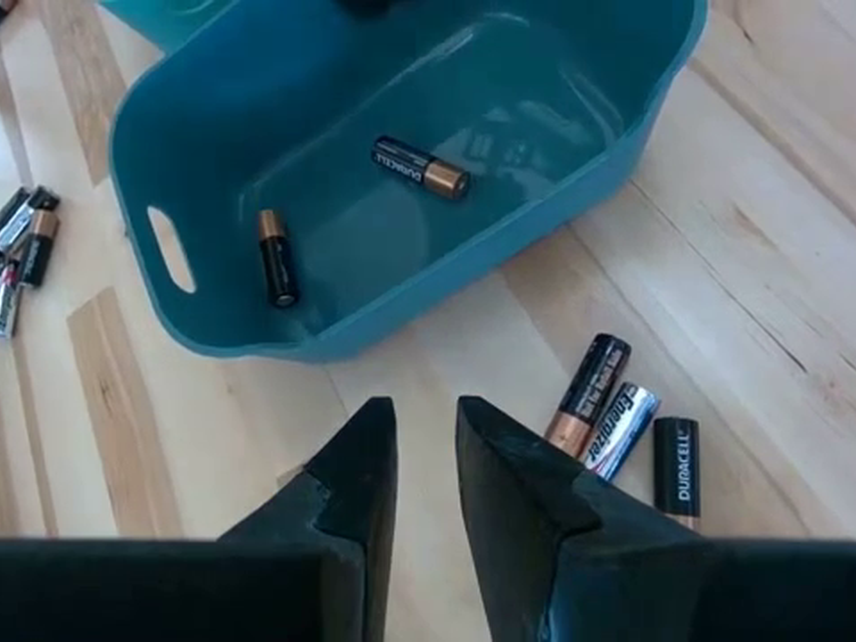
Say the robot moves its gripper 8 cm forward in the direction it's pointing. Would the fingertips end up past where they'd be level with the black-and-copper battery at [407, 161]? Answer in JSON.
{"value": false}
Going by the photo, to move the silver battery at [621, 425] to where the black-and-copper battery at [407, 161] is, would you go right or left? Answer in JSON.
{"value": "left"}
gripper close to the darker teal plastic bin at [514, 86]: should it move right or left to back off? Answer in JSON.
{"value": "left"}
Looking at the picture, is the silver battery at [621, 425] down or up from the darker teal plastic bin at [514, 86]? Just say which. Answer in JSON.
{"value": "down"}
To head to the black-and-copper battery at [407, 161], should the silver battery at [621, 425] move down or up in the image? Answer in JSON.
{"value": "up"}
